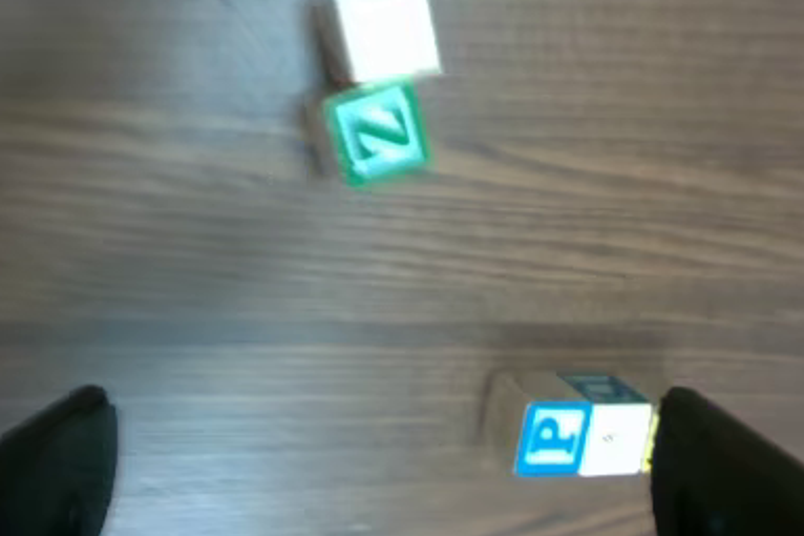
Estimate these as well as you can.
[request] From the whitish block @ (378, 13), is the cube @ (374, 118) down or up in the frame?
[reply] down
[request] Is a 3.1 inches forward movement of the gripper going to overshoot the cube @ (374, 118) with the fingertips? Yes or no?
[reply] No.
